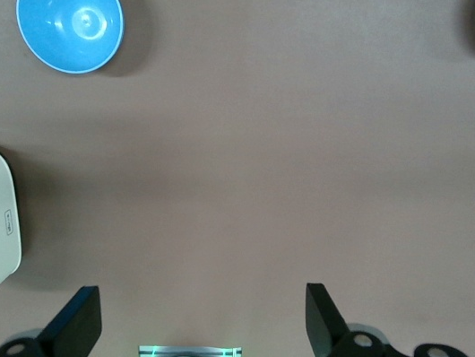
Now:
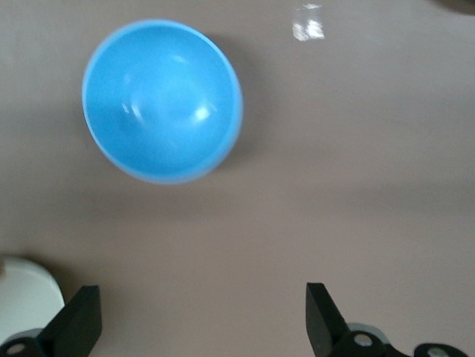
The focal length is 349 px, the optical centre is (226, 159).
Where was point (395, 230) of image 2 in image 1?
[245, 119]
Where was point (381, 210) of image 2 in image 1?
[233, 103]
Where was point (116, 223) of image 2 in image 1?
[49, 115]
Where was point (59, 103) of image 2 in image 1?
[3, 22]
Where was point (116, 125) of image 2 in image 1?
[42, 36]
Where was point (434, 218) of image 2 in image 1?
[270, 109]
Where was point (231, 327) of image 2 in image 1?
[136, 195]
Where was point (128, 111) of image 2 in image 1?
[52, 28]
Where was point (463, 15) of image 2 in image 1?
out of view
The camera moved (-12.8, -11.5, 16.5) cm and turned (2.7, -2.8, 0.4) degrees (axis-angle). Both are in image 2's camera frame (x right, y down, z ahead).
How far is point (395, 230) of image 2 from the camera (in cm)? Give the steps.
Same point in image 1: (245, 119)
Lens distortion: small
Corrected for the turn = (245, 119) rotated by (-2.7, 2.8, -0.4) degrees = (262, 135)
Disparity in x = 262 - 395 = -133 px
Pixels from centre = 262 - 226 = 36 px
Depth = (focal length × move right - pixels from centre × move ahead) / disparity = (349 × (-12.8) - 36 × 16.5) / (-133) = (-4467.2 - 594) / (-133) = -5061.2 / (-133) = 38.1 cm
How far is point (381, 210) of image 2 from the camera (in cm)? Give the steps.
Same point in image 1: (233, 103)
Lens distortion: small
Corrected for the turn = (233, 103) rotated by (-2.7, 2.8, -0.4) degrees = (250, 120)
Disparity in x = 250 - 381 = -131 px
Pixels from centre = 250 - 226 = 24 px
Depth = (focal length × move right - pixels from centre × move ahead) / disparity = (349 × (-12.8) - 24 × 16.5) / (-131) = (-4467.2 - 396) / (-131) = -4863.2 / (-131) = 37.1 cm
